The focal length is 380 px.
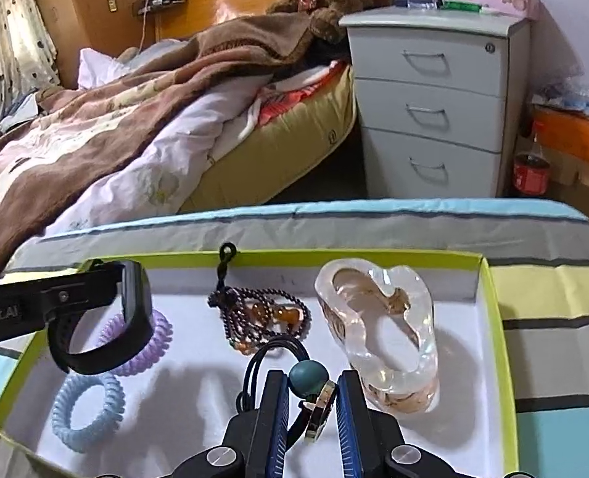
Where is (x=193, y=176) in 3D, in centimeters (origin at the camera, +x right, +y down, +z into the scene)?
(-18.4, -11.8, 67.9)

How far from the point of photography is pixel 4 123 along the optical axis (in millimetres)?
1864

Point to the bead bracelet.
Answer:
[266,315]

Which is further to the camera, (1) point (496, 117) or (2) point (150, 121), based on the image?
(2) point (150, 121)

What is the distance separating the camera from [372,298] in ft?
0.613

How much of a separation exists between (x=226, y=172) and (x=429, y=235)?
1.888ft

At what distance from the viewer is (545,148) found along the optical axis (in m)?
0.851

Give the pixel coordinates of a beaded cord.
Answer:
(306, 377)

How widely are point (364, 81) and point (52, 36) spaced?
2.256 meters

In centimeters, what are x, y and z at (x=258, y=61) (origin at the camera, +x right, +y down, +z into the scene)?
(-9.3, -44.9, 87.7)

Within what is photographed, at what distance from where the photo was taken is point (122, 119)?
916mm

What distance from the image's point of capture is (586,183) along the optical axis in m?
0.782

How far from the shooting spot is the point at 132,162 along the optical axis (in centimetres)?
61.7

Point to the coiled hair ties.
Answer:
(90, 411)

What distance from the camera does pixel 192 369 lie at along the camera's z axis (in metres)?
0.206

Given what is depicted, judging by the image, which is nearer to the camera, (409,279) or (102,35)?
(409,279)

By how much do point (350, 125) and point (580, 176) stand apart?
649 mm

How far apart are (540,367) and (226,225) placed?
9.97 inches

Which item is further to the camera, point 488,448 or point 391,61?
point 391,61

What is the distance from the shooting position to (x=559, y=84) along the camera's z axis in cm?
87.8
